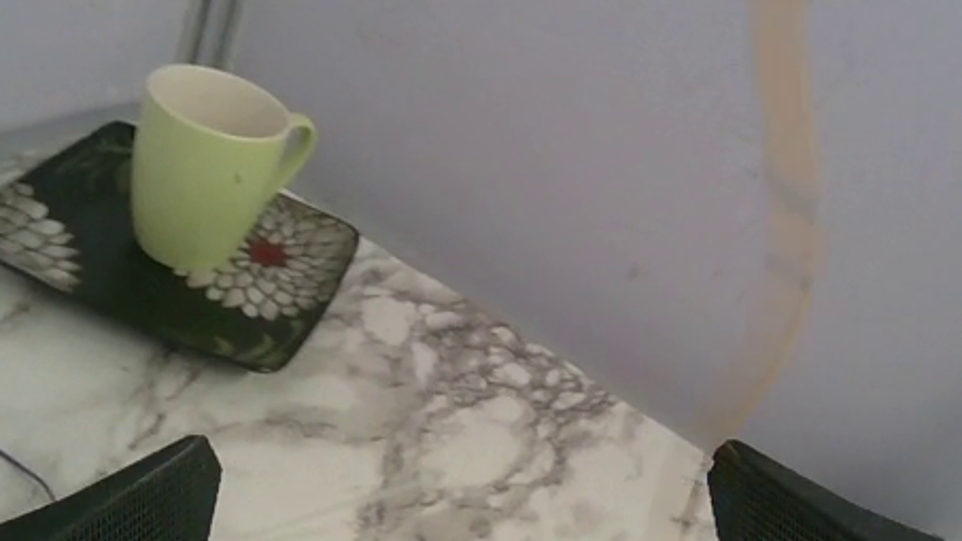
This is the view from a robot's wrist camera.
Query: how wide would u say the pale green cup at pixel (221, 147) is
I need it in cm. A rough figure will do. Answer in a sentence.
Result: Edge to edge, the pale green cup at pixel (221, 147) spans 8 cm.
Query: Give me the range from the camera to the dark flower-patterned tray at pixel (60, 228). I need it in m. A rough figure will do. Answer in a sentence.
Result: The dark flower-patterned tray at pixel (60, 228) is at a depth of 0.50 m.
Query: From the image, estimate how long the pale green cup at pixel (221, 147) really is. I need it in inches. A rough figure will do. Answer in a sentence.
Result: The real-world length of the pale green cup at pixel (221, 147) comes to approximately 5 in.
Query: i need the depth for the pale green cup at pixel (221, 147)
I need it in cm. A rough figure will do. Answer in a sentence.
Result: The pale green cup at pixel (221, 147) has a depth from the camera of 45 cm.
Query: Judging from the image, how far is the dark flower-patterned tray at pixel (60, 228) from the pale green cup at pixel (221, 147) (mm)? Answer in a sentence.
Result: The real-world distance between the dark flower-patterned tray at pixel (60, 228) and the pale green cup at pixel (221, 147) is approximately 125 mm.
